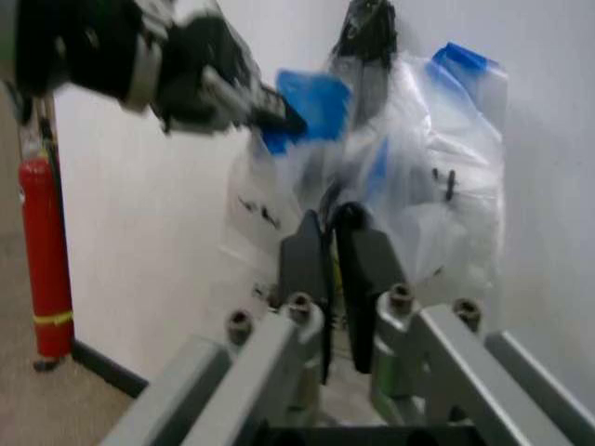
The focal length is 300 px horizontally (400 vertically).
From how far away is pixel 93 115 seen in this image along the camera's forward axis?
0.691m

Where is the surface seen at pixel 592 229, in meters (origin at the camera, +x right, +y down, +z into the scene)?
(0.332, 0.002, 0.332)

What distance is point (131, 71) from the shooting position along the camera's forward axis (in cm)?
17.0

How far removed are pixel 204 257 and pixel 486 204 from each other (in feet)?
1.544

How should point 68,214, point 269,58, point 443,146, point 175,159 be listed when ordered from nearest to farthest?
point 443,146 < point 269,58 < point 175,159 < point 68,214

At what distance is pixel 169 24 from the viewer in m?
0.177

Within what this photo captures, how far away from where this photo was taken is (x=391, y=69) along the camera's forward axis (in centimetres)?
37.2

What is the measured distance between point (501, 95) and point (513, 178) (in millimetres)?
84

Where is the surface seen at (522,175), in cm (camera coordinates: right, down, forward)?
(27.2, -4.6, 35.4)

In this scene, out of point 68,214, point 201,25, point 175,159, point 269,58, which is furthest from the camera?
point 68,214

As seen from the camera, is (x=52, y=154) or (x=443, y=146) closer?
(x=443, y=146)

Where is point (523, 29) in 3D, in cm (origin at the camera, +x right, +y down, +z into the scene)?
(26.1, -16.8, 33.8)

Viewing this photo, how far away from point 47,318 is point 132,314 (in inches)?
13.32

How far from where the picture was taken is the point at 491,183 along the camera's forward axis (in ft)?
1.029

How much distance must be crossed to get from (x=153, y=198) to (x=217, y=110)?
49.3 cm

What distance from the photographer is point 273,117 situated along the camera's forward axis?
24.2cm

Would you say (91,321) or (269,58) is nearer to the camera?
(269,58)

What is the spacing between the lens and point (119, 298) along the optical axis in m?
0.729

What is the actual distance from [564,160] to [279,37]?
1.278 feet

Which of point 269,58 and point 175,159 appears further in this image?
point 175,159

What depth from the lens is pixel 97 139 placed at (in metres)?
0.696

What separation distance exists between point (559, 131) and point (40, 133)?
1.116 m

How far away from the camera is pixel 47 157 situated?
2.620 ft
